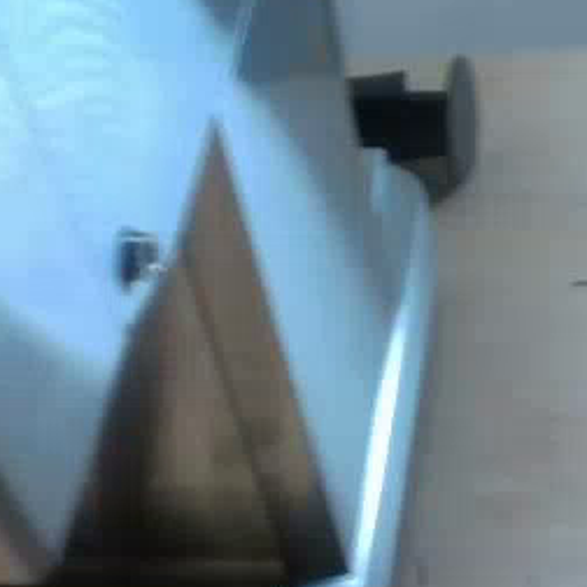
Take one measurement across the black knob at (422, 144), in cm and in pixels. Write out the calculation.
Actual size ≈ 4.6 cm
Endpoints: (412, 89), (434, 201)
Size in the image = √((434 - 412)² + (201 - 89)²) = 114 px
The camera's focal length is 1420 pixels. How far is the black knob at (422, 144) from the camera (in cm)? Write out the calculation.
Distance from the camera = focal length · actual size / size in the image = 1420 · 4.6 / 114 = 57.3 cm
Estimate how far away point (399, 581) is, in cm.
49.3
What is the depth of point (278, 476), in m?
0.40
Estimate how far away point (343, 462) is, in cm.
42.7
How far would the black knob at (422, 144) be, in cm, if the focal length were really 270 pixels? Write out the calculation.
Distance from the camera = focal length · actual size / size in the image = 270 · 4.6 / 114 = 10.9 cm
